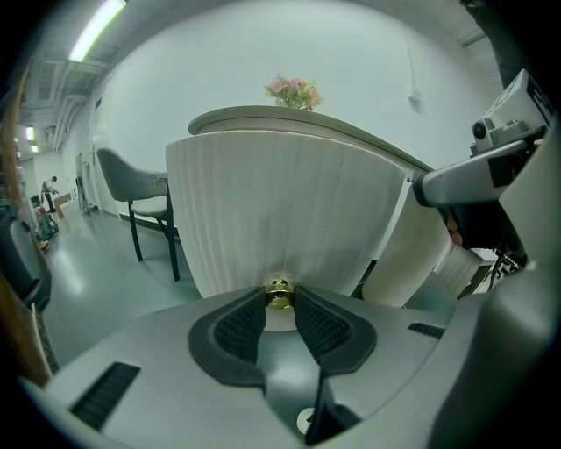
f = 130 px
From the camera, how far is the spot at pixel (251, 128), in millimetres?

180 mm.

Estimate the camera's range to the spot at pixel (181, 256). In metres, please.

0.90 m.

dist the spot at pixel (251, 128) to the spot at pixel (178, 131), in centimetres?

103 cm.

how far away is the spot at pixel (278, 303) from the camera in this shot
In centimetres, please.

10 cm.

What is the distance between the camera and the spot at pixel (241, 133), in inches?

3 in.

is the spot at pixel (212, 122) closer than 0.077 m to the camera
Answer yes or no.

No.

